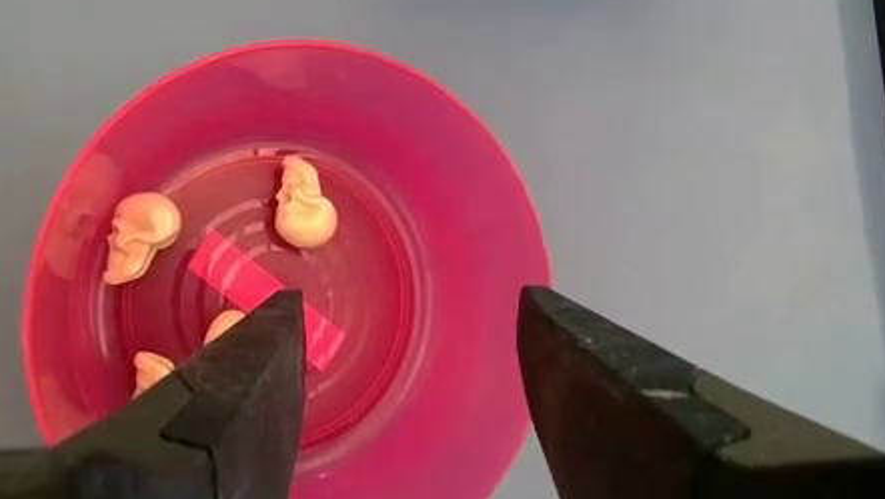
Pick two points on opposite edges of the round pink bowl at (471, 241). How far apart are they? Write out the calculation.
True size ≈ 11.6 cm
Opposite edges: (75, 162), (525, 432)
Size in the image = √((525 - 75)² + (432 - 162)²) = 525 px
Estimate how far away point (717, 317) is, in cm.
23.7
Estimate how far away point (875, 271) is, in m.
0.271
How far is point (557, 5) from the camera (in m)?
0.224
